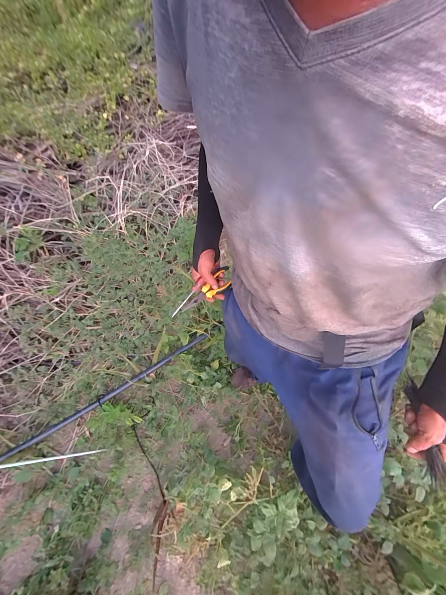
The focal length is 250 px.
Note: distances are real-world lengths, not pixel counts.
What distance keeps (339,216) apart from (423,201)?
0.051 metres

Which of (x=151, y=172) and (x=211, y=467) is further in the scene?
(x=151, y=172)

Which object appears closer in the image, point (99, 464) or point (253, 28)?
point (253, 28)

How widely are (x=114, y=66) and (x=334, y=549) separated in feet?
9.815

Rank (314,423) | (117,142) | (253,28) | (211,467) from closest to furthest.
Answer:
(253,28)
(314,423)
(211,467)
(117,142)

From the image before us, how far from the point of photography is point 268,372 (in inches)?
23.56

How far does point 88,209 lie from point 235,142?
5.521 feet

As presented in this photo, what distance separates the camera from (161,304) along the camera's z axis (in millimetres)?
1458

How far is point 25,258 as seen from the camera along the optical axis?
1.378 m

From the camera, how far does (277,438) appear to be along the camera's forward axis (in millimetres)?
1107

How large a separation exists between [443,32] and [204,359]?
1252 millimetres

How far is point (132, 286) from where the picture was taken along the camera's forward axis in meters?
1.469

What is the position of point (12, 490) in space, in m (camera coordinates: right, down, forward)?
(-0.887, 0.812, 1.046)

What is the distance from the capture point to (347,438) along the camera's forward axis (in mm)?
443

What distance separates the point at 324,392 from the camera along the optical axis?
18.66 inches

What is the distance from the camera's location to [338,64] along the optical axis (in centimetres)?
12.9

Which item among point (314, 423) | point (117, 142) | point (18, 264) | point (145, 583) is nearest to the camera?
point (314, 423)

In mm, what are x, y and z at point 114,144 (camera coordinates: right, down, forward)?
(-762, -1071, 1742)

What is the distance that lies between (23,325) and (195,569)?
132.1 centimetres

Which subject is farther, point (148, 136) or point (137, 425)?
point (148, 136)

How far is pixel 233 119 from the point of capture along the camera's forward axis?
20.1 cm

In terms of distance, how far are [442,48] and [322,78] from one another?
5.1cm

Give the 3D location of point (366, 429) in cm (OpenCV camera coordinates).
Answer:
(24.9, 22.9, 43.0)
